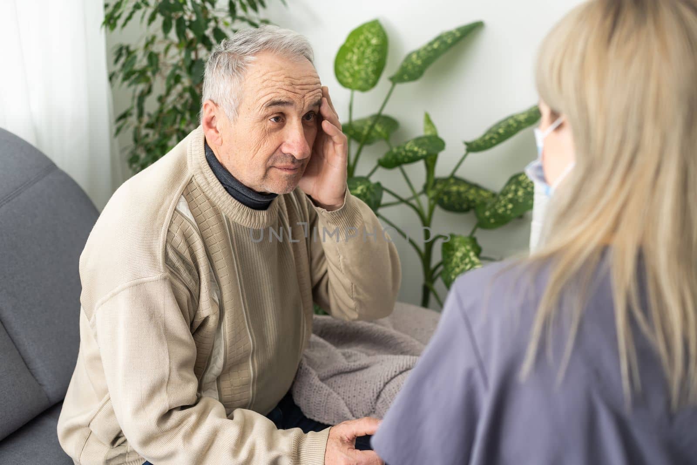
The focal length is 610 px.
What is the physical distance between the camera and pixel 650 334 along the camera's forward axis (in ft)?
2.06

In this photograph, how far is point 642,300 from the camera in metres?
0.64

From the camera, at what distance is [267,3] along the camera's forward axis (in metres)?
2.47

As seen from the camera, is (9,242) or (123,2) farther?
(123,2)

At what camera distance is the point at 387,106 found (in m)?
2.42

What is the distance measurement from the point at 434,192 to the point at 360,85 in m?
0.49

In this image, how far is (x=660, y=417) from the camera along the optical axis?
2.15ft

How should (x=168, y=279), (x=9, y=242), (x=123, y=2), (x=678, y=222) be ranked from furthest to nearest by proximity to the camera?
(x=123, y=2) → (x=9, y=242) → (x=168, y=279) → (x=678, y=222)

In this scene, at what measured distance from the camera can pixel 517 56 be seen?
214 cm

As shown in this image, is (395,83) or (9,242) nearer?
(9,242)

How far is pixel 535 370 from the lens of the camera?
654mm

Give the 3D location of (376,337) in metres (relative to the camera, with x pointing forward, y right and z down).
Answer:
(1.66, 0.08, 0.29)

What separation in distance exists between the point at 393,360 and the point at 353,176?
1085 millimetres

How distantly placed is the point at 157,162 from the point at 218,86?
201 mm

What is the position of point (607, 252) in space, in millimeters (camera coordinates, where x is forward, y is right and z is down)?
(643, 275, 22)

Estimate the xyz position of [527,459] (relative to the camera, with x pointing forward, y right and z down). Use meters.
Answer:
(0.69, 0.20, 0.26)

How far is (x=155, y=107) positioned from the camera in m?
2.70

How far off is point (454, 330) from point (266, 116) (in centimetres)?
61

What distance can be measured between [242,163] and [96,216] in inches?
28.8

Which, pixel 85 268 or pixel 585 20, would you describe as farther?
pixel 85 268

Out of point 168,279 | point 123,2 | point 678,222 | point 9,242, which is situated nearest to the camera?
point 678,222

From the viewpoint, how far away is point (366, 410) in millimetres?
1382

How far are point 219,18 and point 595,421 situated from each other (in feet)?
6.83
